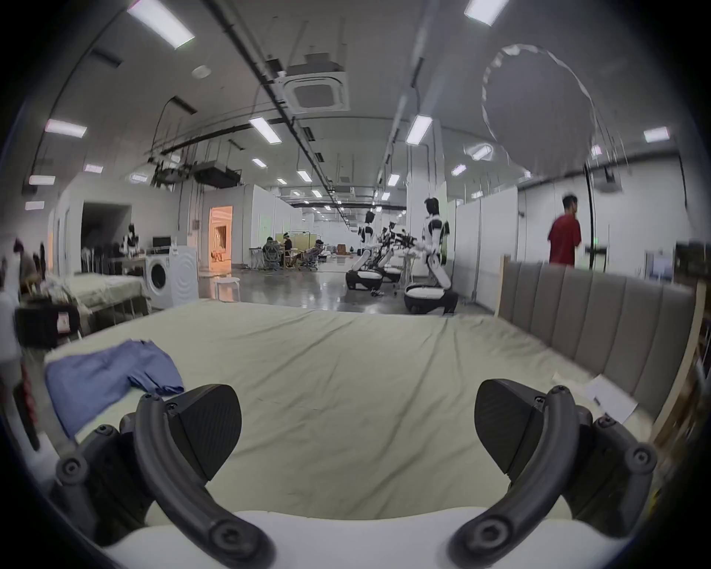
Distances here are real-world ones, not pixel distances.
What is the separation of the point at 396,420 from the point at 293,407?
0.713 feet

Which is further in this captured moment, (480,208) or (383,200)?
(383,200)

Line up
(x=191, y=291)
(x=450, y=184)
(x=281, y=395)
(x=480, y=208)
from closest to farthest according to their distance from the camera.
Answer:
(x=281, y=395) → (x=191, y=291) → (x=480, y=208) → (x=450, y=184)

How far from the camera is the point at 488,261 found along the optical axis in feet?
9.37

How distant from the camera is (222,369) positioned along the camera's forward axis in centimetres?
48.0

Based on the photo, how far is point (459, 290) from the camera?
12.819 ft

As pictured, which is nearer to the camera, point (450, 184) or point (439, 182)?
point (439, 182)

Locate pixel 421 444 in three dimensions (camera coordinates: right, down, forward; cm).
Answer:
(12.2, 29.2, 30.2)

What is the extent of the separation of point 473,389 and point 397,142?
311.14 inches

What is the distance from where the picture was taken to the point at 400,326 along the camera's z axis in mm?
955

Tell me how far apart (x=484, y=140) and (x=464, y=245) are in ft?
19.43

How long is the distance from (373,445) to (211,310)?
1.08 m

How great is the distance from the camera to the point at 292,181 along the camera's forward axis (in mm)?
7980

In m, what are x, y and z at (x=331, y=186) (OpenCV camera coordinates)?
(-1.040, -4.279, 8.541)

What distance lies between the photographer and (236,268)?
6988mm

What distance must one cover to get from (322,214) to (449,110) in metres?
6.09

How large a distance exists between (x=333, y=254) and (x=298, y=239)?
4.913ft

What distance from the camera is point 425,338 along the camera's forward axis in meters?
0.81

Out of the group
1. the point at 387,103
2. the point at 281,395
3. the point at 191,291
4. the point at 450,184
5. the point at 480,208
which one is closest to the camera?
the point at 281,395

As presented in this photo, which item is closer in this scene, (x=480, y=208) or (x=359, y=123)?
(x=480, y=208)

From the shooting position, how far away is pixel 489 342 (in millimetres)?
739

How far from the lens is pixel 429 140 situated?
17.929 feet

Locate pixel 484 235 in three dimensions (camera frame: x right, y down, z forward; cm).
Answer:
(210.8, -80.3, 296.9)
